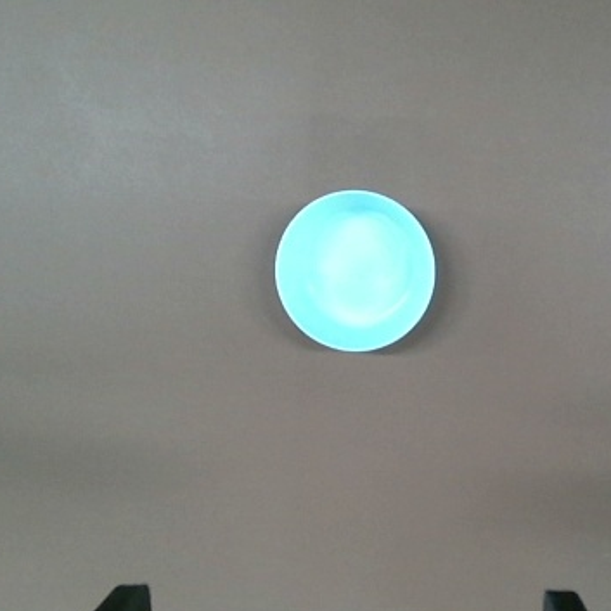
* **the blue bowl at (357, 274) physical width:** 12 centimetres
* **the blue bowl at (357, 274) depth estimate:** 54 centimetres
